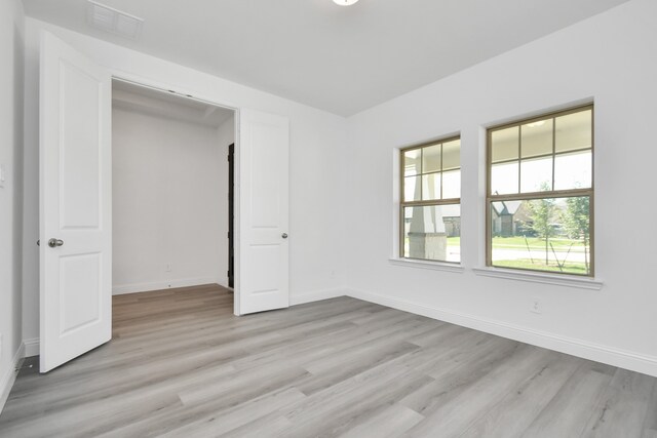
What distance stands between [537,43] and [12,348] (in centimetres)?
483

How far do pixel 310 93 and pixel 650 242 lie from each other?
363cm

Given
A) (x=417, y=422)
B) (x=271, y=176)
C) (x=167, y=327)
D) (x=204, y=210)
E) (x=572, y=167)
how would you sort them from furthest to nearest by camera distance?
(x=204, y=210) → (x=271, y=176) → (x=167, y=327) → (x=572, y=167) → (x=417, y=422)

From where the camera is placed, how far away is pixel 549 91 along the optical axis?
9.12 feet

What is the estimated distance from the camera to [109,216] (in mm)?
2838

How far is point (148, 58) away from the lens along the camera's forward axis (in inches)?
126

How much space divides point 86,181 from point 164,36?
147cm

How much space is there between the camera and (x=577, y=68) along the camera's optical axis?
263 cm

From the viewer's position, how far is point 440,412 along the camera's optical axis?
1.81 meters

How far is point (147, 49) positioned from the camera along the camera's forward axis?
10.2 ft

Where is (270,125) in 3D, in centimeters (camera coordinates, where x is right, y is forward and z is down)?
(-74, 398, -118)

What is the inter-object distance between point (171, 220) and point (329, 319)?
334 cm

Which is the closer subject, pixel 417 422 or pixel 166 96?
pixel 417 422

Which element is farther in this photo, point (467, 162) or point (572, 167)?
point (467, 162)

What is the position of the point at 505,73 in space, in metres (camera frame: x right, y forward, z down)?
(1.73, 3.06, -1.42)

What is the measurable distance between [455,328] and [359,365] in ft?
4.53

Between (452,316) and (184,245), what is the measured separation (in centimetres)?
436

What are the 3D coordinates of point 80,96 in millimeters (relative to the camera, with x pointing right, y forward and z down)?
(-2030, 2574, -1000)

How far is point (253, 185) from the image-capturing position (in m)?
3.83

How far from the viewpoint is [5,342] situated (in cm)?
198

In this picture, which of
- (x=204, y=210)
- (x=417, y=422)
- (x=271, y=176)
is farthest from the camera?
(x=204, y=210)

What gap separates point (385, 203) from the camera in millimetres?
4328

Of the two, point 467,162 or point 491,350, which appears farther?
point 467,162
